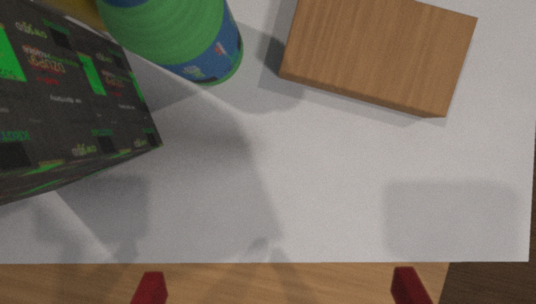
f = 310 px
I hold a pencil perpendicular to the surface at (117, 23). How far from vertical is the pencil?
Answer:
64 deg
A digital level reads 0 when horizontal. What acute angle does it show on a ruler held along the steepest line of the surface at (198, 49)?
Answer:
90 deg
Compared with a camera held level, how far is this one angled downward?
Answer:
85 deg
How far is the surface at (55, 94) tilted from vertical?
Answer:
0 deg
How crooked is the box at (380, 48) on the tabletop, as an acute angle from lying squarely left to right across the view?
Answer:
16 deg
